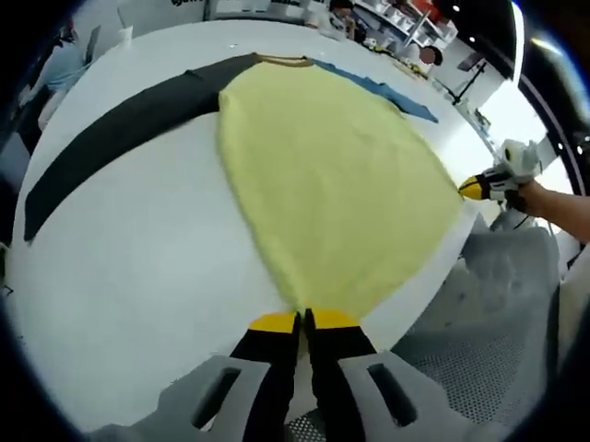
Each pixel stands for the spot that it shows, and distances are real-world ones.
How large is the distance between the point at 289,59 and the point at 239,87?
0.628 ft

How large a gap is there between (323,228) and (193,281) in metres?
0.103

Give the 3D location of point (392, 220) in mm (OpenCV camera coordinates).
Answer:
(94, 0, 181)

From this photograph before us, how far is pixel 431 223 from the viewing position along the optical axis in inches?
7.99

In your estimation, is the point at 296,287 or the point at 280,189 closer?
the point at 296,287

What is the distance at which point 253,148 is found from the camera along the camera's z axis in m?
0.167

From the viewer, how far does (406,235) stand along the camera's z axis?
179 mm

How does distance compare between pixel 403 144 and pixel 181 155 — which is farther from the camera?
pixel 403 144

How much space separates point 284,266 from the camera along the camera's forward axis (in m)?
0.132

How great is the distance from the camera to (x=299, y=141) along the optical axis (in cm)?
18.8

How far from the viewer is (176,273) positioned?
0.354 ft

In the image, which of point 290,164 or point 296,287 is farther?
point 290,164

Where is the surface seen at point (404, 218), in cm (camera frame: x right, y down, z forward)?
(11.3, -0.2, 18.8)

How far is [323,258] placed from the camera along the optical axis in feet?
0.469

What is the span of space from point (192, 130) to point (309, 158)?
0.122m

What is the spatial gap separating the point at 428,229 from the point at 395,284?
0.305 ft

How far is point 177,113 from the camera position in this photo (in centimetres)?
16.1

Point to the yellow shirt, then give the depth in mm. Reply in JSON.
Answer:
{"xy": [324, 175], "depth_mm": 177}
